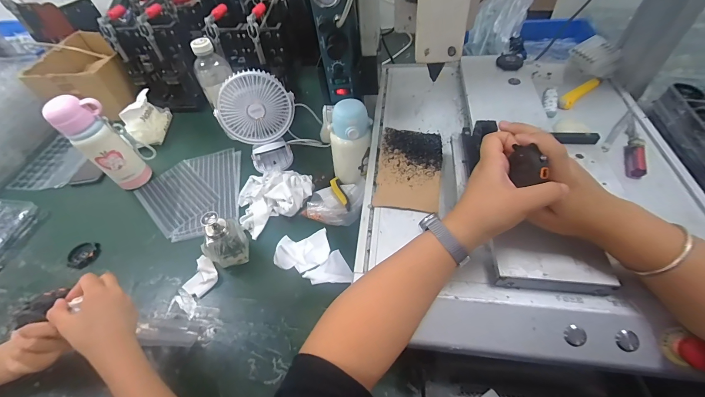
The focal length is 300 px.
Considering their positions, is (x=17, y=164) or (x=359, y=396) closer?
(x=359, y=396)

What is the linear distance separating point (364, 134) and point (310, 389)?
0.420 metres

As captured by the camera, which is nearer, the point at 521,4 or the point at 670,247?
the point at 670,247

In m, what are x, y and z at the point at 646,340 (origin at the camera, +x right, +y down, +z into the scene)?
(0.304, 0.146, 0.310)

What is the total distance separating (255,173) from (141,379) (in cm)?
42.2

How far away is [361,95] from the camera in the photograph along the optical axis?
582 mm

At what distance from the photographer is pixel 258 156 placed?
0.712 m

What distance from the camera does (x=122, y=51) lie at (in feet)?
2.584

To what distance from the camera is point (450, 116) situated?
557 mm

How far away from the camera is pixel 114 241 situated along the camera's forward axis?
24.11 inches

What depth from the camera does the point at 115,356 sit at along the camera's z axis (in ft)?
1.242

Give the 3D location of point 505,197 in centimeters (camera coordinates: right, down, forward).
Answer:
(14.6, -0.1, 28.8)

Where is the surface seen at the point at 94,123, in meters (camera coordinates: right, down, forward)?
(-0.503, -0.146, 0.587)

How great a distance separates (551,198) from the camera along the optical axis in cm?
27.3

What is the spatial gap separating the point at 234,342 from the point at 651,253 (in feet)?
1.777

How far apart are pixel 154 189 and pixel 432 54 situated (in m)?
0.660

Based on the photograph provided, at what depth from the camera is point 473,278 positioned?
362 millimetres

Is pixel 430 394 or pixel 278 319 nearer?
pixel 430 394

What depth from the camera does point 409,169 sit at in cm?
46.8

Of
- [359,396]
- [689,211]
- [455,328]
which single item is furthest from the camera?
[689,211]

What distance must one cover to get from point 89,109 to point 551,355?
2.723ft

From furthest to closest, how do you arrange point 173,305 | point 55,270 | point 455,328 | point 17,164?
point 17,164 → point 55,270 → point 173,305 → point 455,328

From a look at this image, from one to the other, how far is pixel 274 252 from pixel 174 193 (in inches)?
11.85
